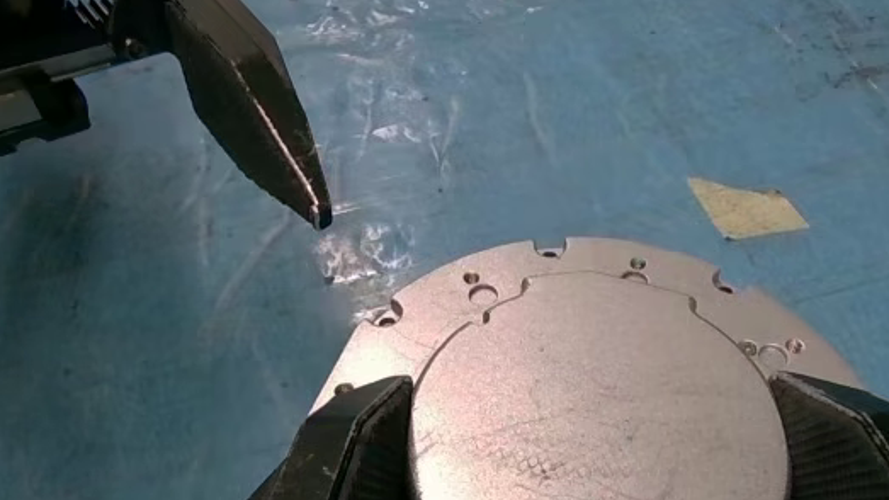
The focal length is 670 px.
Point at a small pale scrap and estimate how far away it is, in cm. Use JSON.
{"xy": [745, 213], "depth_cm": 18.9}
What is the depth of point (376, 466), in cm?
8.2
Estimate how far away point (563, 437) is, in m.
0.093
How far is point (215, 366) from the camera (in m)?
0.162
